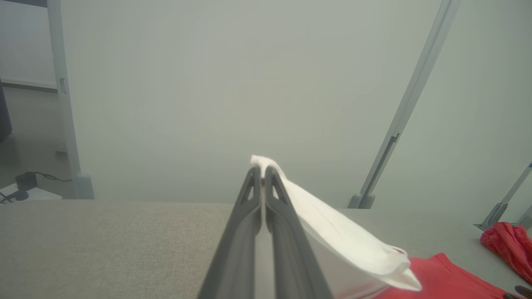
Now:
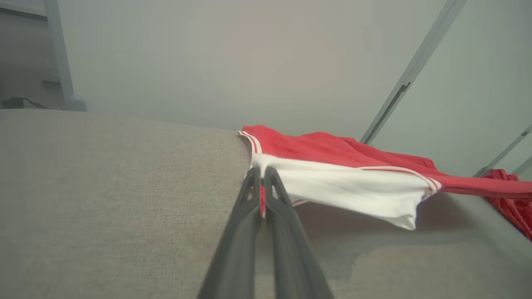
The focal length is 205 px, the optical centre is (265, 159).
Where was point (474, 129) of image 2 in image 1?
[475, 168]
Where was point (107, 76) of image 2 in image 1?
[111, 155]
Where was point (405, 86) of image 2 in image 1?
[395, 137]
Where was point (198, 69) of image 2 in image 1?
[195, 142]
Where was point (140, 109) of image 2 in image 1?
[141, 181]
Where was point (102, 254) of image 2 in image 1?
out of view
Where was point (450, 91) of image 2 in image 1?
[441, 136]
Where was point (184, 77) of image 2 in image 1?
[182, 150]
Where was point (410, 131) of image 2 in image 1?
[409, 177]
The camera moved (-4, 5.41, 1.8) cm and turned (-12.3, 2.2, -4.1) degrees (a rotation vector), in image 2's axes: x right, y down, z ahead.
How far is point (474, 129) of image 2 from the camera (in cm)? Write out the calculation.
In image 1: (475, 168)
Lens distortion: too large to triangulate
Depth ≈ 92.5 cm
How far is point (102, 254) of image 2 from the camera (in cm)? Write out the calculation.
In image 1: out of view, so can't triangulate
Depth ≈ 14.7 cm
